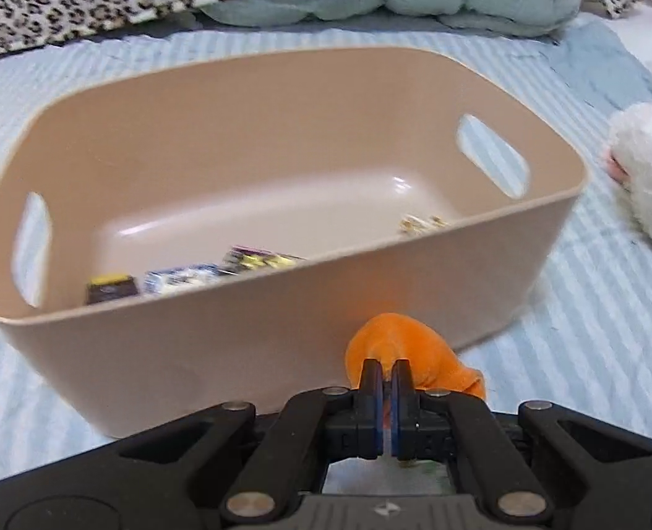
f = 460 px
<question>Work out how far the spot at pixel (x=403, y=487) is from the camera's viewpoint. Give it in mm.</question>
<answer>207 mm.</answer>
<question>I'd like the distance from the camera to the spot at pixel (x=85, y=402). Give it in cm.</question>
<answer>17.9 cm.</answer>
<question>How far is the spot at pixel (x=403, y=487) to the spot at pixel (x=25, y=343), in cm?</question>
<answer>18.1 cm.</answer>
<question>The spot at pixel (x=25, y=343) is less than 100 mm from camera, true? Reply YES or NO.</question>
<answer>NO.</answer>
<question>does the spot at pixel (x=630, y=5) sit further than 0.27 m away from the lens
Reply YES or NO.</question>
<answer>YES.</answer>
